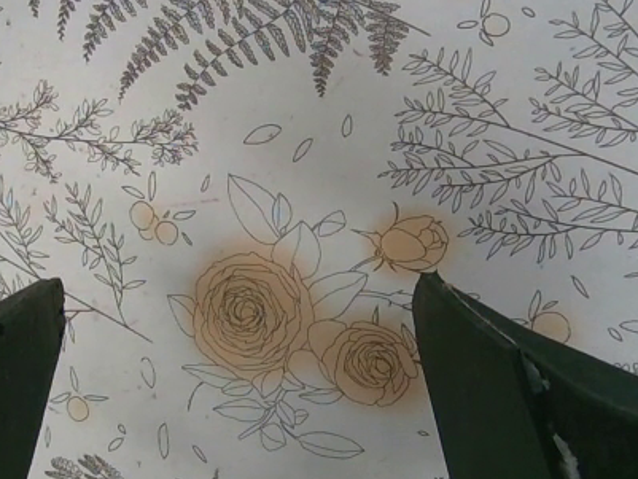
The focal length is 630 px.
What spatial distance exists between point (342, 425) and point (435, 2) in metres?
0.130

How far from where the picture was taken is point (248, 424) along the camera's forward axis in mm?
208

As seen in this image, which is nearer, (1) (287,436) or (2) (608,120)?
(2) (608,120)

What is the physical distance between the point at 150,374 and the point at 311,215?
0.080 metres

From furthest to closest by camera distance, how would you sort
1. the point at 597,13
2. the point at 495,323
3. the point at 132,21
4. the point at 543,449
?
the point at 132,21, the point at 597,13, the point at 495,323, the point at 543,449

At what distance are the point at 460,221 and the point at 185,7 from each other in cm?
10.7

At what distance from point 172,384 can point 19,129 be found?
10.4 cm

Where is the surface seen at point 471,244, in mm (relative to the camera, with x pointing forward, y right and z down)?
(186, 43, 1)

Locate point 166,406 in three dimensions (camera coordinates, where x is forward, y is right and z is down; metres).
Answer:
(0.214, -0.053, 0.058)

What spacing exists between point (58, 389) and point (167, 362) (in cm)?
4.7

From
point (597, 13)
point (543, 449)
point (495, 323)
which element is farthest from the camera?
point (597, 13)

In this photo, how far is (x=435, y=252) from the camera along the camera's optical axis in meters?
0.188

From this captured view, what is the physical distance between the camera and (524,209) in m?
0.182

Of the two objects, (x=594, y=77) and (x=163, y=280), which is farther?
(x=163, y=280)

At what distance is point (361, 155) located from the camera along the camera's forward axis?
0.188 metres

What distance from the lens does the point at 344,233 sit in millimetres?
192

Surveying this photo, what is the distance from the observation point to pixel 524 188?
18.1cm

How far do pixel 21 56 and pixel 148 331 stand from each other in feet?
0.347

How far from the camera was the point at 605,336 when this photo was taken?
0.183 metres

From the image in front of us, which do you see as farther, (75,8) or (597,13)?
(75,8)

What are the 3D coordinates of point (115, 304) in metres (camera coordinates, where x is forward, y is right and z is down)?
(0.212, -0.071, 0.023)

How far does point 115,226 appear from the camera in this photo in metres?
0.207

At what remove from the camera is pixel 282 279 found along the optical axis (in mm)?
199
